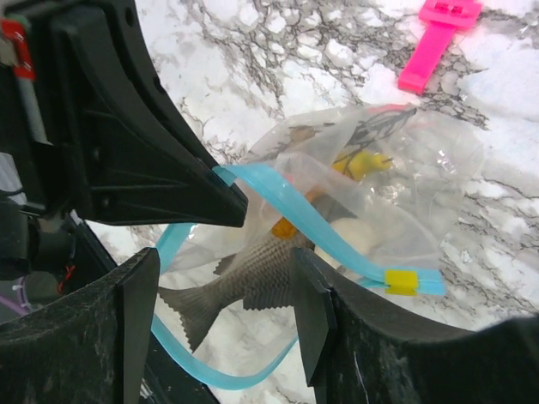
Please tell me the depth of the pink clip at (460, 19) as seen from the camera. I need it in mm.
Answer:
340 millimetres
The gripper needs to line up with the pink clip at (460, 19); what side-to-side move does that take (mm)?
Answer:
Right: 212 millimetres
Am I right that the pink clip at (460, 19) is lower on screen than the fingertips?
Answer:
No
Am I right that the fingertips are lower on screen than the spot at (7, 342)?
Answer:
No
